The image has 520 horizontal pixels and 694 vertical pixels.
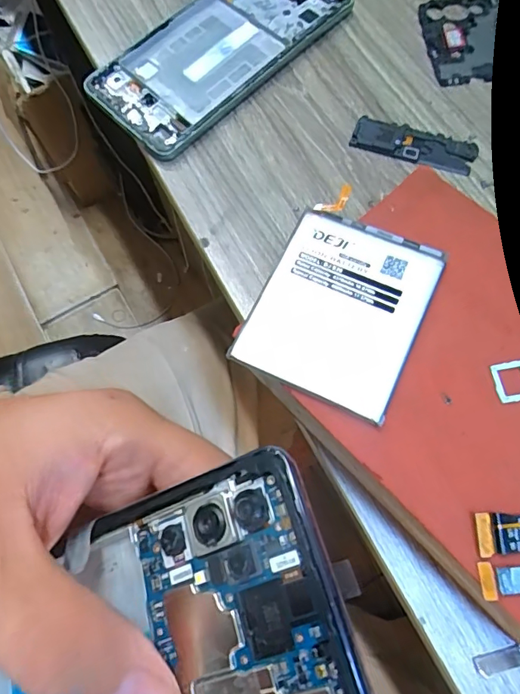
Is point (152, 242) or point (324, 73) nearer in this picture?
point (324, 73)

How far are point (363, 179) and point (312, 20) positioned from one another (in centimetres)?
11.1

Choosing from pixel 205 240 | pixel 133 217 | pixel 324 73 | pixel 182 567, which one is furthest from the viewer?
pixel 133 217

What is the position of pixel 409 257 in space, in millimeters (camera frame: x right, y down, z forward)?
(59, -35, 190)

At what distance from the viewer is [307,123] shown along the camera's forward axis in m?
0.269

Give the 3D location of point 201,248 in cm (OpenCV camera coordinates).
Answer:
(-3.0, -5.1, 24.9)

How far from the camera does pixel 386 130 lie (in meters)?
0.259

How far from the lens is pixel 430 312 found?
187 mm

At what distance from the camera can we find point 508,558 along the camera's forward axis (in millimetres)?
157

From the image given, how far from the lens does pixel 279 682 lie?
11.1cm

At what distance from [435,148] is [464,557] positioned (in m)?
0.204

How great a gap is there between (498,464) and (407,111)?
199mm

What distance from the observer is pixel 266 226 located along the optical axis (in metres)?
0.252

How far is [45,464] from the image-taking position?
13.6 centimetres

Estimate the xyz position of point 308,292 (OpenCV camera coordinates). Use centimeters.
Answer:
(1.9, -2.1, 18.8)

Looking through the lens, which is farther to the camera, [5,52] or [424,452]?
[5,52]

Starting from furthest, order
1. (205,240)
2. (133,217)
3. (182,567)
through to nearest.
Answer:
(133,217) → (205,240) → (182,567)

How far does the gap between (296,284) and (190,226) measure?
88mm

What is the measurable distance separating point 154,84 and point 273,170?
8.8 centimetres

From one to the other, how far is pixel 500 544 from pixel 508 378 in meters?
0.059

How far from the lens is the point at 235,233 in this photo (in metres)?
0.251

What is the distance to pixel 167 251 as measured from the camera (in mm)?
1100
